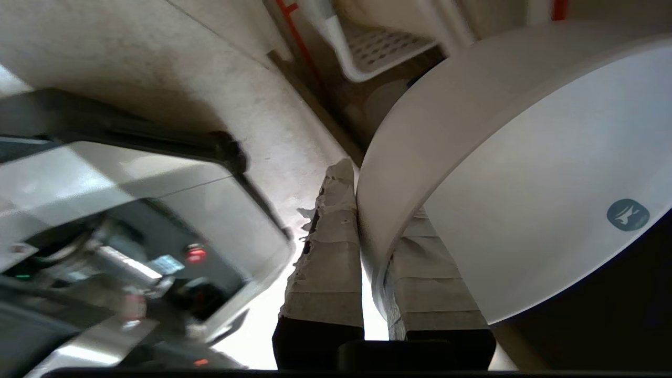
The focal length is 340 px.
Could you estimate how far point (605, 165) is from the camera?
0.557ft

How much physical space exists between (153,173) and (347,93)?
1.028ft

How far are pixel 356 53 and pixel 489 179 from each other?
31.2cm

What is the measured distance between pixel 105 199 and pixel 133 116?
199 millimetres

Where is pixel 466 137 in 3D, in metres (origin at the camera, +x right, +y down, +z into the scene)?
(0.032, -0.014, 0.084)

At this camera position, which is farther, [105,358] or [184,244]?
[184,244]

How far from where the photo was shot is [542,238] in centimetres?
19.5

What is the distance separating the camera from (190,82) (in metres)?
0.597

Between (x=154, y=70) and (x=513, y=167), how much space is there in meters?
0.579

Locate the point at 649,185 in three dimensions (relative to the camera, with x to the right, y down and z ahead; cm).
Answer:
(14.9, -0.4, 16.2)

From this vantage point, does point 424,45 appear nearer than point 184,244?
Yes

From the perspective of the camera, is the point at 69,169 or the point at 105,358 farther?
the point at 69,169

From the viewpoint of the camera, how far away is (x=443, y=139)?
0.299 feet

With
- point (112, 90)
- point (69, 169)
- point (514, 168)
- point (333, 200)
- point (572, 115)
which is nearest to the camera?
point (333, 200)

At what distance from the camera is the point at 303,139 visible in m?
0.779

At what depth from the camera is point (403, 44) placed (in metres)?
0.426

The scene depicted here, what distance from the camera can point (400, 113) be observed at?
0.117 metres

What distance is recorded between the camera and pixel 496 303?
0.630 ft

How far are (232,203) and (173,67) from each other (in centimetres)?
27.7

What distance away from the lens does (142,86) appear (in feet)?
1.869

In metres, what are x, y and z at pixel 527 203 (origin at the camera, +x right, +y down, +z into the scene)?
(0.108, 0.005, 0.193)

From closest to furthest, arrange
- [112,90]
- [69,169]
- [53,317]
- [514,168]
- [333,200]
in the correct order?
[333,200], [514,168], [53,317], [69,169], [112,90]

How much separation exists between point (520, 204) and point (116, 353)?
333mm
